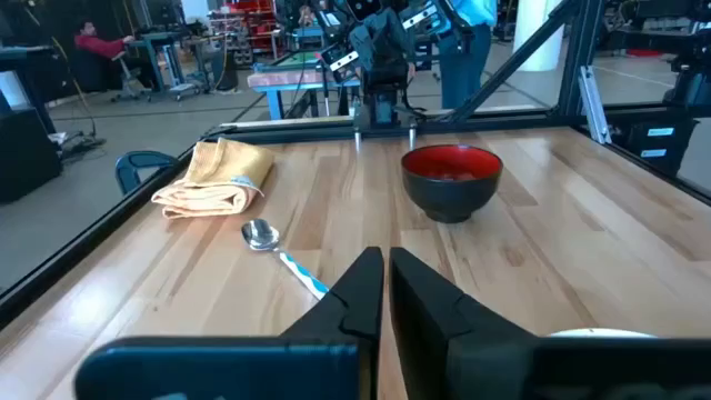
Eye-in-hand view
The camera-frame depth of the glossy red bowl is 46.4 cm.
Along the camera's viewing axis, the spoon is 41.3 cm out.
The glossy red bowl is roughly 9.9 cm across.
